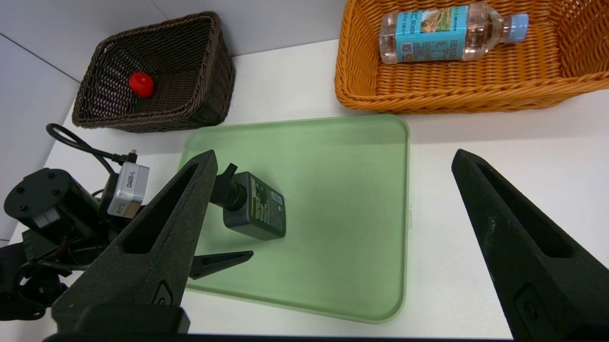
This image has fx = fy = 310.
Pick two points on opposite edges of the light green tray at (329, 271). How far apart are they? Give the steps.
Real span ≈ 27.3 cm
Edge pixels: (294, 121), (294, 308)
Span in pixels = 308 - 121 = 187 px
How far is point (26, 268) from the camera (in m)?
0.316
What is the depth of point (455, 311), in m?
0.328
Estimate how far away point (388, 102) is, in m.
0.353
